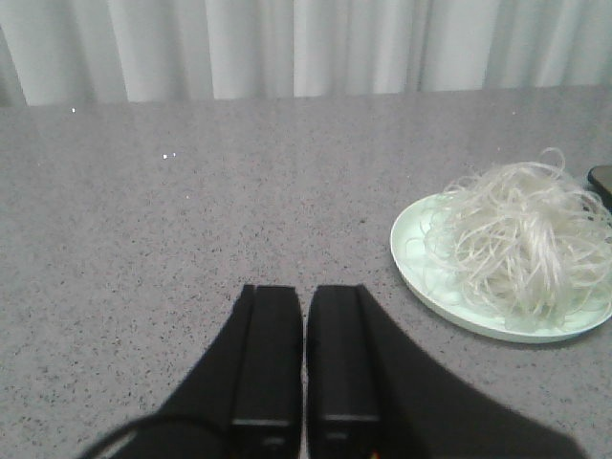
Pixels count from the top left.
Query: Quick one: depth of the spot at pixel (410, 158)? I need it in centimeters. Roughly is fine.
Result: 58 cm.
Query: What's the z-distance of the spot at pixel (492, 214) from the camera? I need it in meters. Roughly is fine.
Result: 0.37 m.
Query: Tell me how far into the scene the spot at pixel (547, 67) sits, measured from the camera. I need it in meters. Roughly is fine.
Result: 0.76 m.
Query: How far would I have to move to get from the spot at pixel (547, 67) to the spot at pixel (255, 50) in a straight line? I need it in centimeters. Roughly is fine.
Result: 47 cm.
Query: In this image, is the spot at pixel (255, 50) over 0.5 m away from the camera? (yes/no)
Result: Yes.
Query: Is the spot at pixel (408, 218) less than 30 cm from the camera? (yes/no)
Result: No.
